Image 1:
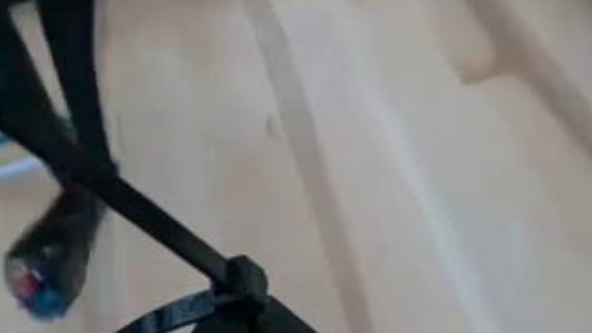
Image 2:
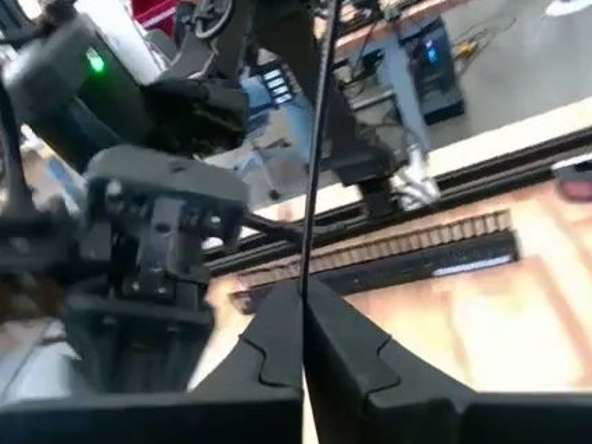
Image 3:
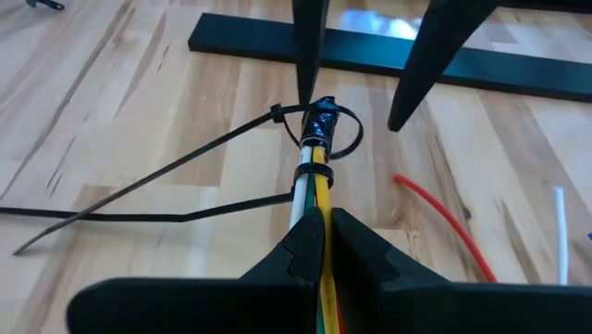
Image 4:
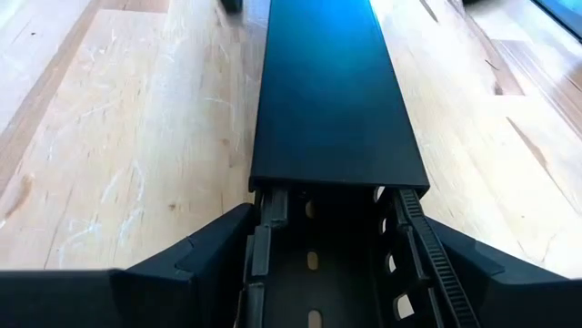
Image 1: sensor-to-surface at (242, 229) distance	0.278 m.
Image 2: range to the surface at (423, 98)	2.845 m.
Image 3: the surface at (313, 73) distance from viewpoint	0.124 m.
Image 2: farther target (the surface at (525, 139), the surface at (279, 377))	The surface at (525, 139).
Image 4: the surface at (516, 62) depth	0.231 m.
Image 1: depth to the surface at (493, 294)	0.243 m.
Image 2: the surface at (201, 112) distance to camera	0.277 m.
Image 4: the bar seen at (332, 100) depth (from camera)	0.106 m.
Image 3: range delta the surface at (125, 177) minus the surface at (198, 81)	-0.056 m.
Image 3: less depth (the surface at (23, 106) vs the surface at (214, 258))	The surface at (214, 258).
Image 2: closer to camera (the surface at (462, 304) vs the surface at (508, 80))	The surface at (462, 304).
